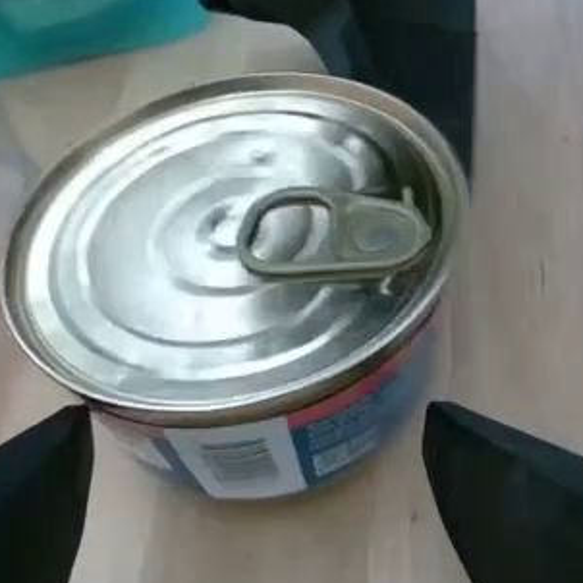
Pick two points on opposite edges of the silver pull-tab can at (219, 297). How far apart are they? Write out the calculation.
Real size ≈ 8.6 cm
Endpoints: (180, 476), (269, 73)
Size in the image = √((269 - 180)² + (476 - 73)²) = 413 px
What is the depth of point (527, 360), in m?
0.132
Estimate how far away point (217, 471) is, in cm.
11.6
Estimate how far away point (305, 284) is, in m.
0.108
